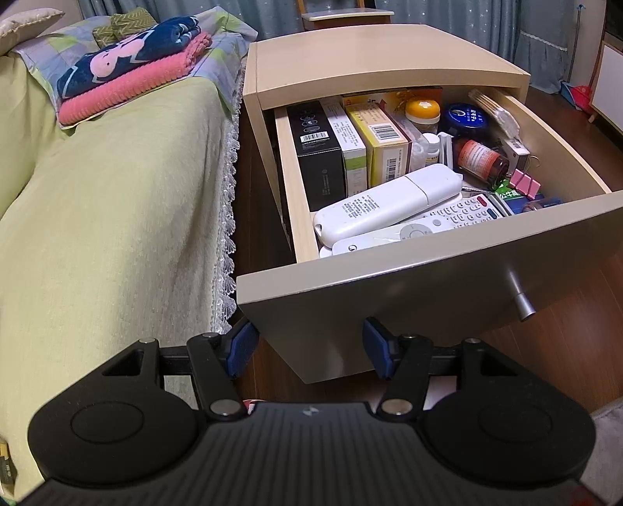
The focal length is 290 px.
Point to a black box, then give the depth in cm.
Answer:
(317, 152), 26.0 cm

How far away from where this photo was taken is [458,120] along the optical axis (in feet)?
1.026

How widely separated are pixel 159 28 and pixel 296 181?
748mm

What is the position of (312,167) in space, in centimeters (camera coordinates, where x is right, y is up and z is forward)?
(-0.2, 8.3, 26.7)

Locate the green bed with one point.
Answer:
(109, 218)

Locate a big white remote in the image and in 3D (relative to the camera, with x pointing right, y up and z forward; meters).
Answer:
(389,204), at (0.070, 0.047, 0.263)

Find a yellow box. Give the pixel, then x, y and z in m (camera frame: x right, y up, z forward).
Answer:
(384, 146), at (0.066, 0.104, 0.262)

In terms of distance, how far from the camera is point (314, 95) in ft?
0.998

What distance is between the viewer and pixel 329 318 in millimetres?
131

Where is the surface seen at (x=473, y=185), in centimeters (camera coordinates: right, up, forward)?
(19.5, 8.7, 31.7)

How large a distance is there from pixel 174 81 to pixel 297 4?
1105 mm

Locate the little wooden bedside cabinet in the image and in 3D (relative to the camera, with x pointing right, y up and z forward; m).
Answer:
(374, 66), at (0.073, 0.230, 0.299)

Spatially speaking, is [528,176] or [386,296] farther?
[528,176]

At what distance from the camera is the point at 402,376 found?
0.244 ft

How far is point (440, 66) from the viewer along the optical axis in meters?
0.289

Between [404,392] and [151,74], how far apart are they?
879mm

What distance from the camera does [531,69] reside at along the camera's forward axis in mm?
1327

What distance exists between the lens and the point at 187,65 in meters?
0.625

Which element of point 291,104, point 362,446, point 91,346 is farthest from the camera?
point 291,104

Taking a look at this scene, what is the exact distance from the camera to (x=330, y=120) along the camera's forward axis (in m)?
0.300

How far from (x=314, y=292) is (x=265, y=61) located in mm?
412
